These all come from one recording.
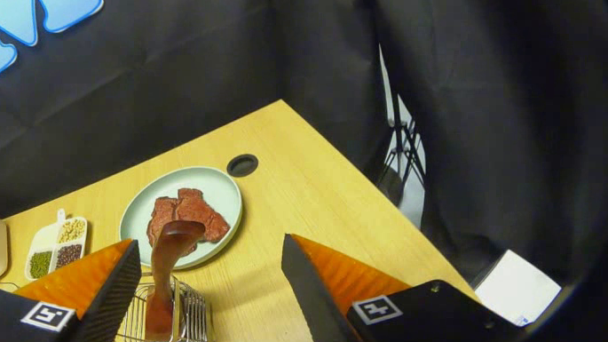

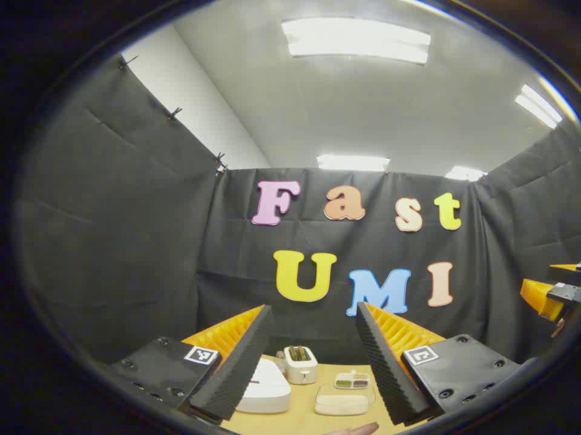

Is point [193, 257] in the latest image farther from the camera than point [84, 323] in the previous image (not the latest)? yes
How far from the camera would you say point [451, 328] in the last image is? 23.2 inches
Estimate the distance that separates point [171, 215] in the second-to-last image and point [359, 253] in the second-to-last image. 10.6 inches
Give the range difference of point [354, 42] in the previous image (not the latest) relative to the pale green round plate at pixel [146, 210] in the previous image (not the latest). 7.1 inches
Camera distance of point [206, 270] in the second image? 46.5 inches
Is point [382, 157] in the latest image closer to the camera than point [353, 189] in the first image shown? no
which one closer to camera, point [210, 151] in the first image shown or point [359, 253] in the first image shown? point [359, 253] in the first image shown
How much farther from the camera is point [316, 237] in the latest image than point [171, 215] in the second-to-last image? 28.7 inches
